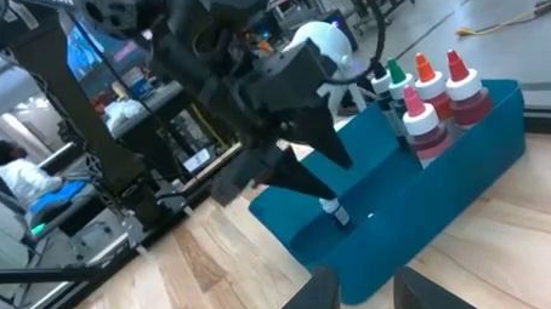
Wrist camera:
Would the fingertips move past the small bottle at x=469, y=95 with the gripper advancing 59 cm? Reply YES or NO. Answer: YES
To line the gripper up with the red nozzle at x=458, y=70 along the image's horizontal axis, should it move left or right? Answer: right
is the robot's hand on the left or right of the small bottle in this shot? Answer: left
